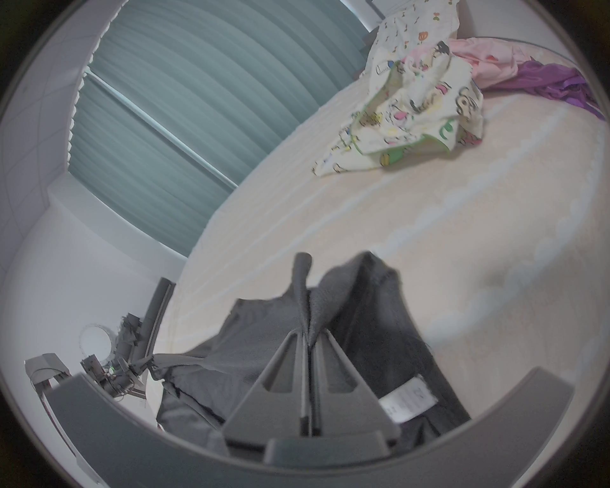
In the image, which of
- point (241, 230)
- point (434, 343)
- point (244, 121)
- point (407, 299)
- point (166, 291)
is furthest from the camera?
point (166, 291)

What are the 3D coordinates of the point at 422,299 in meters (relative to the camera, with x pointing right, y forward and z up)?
(0.078, 0.091, -0.036)

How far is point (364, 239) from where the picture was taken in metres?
0.150

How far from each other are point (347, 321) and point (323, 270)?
0.066 metres

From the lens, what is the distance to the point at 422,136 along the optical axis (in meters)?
0.115

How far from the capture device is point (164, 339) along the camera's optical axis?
554mm

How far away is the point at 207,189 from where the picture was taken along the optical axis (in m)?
1.513

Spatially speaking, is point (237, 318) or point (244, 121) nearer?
point (237, 318)

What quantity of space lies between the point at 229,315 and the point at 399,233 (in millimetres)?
243

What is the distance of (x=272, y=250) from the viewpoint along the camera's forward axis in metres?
0.256

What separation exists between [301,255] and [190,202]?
6.434ft

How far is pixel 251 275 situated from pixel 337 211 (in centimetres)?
17.2

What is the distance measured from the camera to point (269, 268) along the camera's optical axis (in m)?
0.235

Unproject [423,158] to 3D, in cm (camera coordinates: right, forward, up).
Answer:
(13.2, 14.6, 9.5)

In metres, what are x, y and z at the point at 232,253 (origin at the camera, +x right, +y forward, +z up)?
(-0.179, 0.390, -0.024)

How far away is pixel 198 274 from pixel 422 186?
2.319 ft

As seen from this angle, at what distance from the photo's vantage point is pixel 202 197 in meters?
1.572

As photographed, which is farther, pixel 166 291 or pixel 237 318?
pixel 166 291

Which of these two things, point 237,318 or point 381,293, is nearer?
point 381,293

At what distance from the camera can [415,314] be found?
9.0 centimetres

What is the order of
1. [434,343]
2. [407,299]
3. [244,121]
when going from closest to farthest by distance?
[434,343] → [407,299] → [244,121]

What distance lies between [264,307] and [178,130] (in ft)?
5.761

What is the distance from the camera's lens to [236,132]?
1.167 meters
